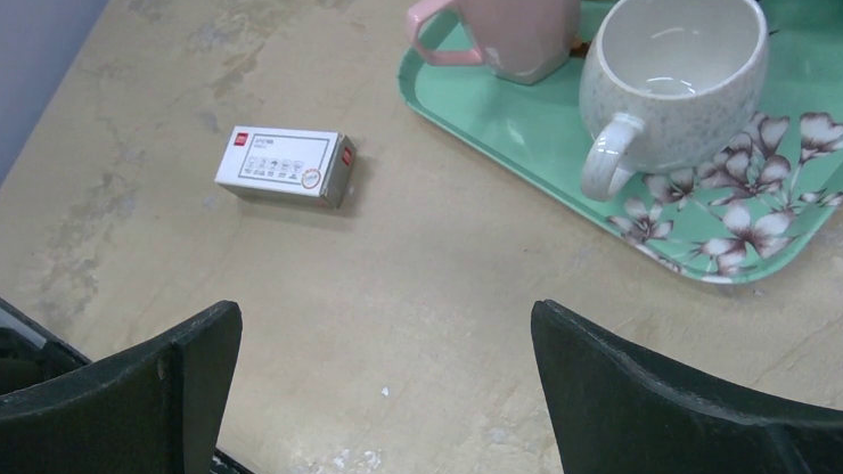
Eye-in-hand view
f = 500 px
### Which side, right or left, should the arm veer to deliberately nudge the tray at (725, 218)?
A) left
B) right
B) right

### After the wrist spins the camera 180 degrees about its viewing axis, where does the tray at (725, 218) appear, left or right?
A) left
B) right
A) left

